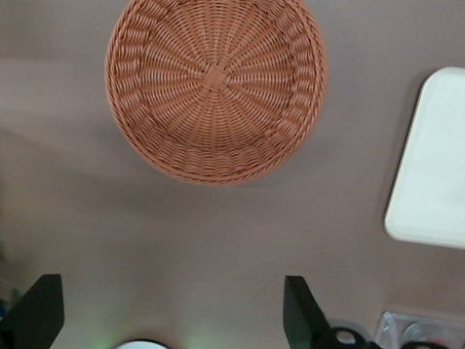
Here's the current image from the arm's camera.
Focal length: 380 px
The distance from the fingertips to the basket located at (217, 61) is 413 millimeters.
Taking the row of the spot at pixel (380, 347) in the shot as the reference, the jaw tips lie above it.
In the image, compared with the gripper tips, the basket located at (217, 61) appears higher.
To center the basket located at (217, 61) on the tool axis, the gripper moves 33 millimeters to the right and 127 millimeters up.
